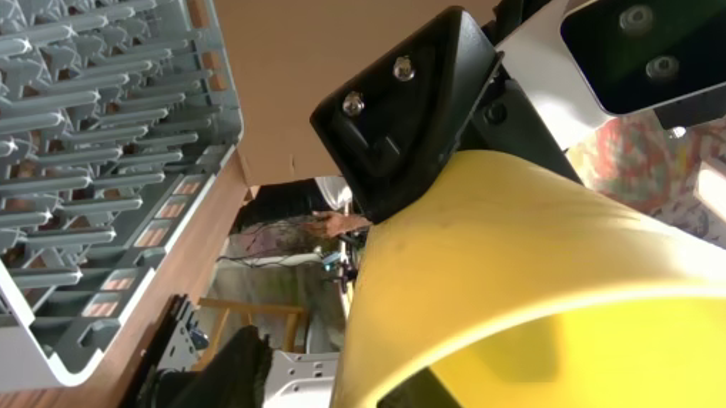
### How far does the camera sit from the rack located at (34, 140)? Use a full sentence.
In camera coordinates, the rack located at (34, 140) has a depth of 41.3 centimetres.

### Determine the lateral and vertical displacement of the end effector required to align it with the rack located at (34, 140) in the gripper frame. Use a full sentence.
It's 25.9 centimetres left and 7.5 centimetres down in the gripper's frame.

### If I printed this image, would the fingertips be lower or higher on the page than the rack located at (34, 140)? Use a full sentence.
In the image, the fingertips appear lower than the rack located at (34, 140).

